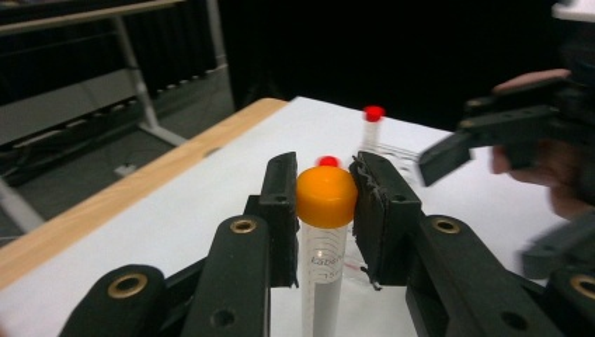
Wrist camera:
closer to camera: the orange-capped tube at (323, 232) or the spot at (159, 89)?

orange-capped tube at (323, 232)

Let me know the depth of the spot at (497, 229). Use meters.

0.365

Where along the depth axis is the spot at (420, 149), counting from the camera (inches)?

20.0

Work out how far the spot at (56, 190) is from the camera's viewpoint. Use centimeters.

141.9

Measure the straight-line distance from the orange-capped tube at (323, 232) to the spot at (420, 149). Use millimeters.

459

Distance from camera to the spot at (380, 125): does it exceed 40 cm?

yes

